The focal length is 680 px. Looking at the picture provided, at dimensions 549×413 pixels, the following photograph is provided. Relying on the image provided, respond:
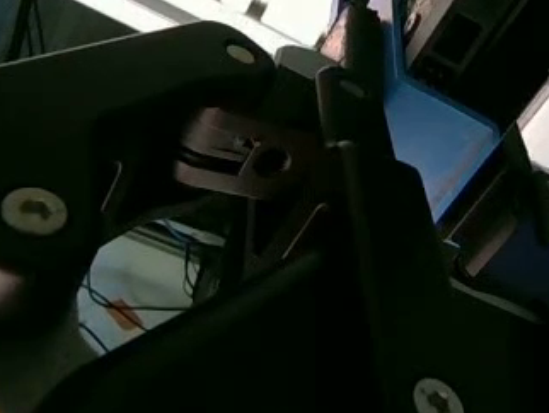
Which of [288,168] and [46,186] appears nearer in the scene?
[46,186]

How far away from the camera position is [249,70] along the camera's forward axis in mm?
109

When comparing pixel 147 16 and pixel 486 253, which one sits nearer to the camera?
pixel 486 253

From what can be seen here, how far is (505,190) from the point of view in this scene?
128 millimetres

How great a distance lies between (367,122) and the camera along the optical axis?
0.353 ft

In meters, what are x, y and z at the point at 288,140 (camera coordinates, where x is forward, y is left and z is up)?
(0.111, -0.002, 0.011)

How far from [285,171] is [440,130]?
0.040 meters

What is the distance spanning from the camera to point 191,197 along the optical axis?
11.6 cm

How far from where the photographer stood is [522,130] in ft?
1.206

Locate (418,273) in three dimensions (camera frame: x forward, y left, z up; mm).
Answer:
(81, -17, -8)

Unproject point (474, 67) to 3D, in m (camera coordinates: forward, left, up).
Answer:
(0.130, -0.040, 0.028)

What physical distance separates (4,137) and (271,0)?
0.919 feet

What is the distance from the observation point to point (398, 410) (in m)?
0.065

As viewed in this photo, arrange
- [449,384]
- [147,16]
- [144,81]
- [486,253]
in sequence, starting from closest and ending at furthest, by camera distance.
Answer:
1. [449,384]
2. [144,81]
3. [486,253]
4. [147,16]

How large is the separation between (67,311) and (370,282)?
0.108 feet

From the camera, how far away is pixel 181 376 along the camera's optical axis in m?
0.067

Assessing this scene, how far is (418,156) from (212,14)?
240 mm

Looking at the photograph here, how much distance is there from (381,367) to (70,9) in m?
1.302

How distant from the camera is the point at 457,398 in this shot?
0.069 meters

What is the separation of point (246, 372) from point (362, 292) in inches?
0.60

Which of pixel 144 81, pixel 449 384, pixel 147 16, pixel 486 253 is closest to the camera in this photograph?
pixel 449 384

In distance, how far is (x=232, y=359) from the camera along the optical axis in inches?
2.78

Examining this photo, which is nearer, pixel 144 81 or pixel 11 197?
pixel 11 197
